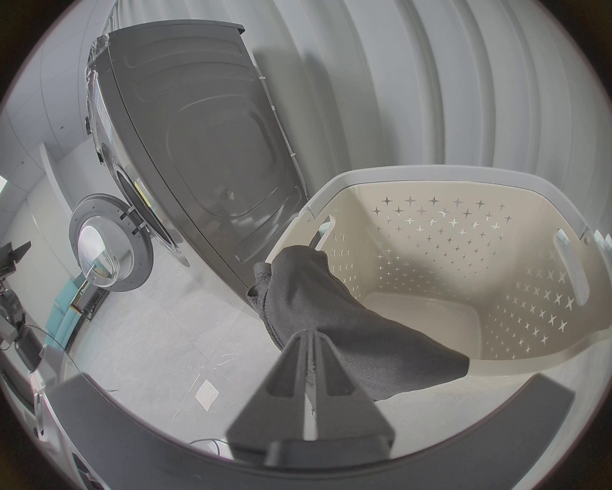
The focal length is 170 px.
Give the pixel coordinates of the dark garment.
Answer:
[332, 319]

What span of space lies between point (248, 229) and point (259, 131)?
256mm

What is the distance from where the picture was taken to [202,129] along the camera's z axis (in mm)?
247

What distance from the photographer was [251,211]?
1.231 feet

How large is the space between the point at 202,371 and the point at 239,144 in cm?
71.3

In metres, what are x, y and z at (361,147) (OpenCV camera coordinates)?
(0.189, -0.334, 0.508)

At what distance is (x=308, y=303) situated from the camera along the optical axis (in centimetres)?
10.8

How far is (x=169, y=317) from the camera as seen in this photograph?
690 millimetres

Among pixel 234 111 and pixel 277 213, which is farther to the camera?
pixel 277 213

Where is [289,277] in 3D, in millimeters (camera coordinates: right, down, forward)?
(-13, 25, 120)

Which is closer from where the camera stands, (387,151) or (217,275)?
(217,275)

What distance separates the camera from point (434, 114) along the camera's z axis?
33.2 cm

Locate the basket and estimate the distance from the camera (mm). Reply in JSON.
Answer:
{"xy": [446, 174], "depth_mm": 196}

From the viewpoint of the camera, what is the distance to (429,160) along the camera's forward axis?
16.62 inches

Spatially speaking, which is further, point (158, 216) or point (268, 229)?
point (268, 229)

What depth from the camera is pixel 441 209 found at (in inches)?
9.00

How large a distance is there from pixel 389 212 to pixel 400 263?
0.141 meters

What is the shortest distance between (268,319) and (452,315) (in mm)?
471

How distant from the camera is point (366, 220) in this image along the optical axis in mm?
318
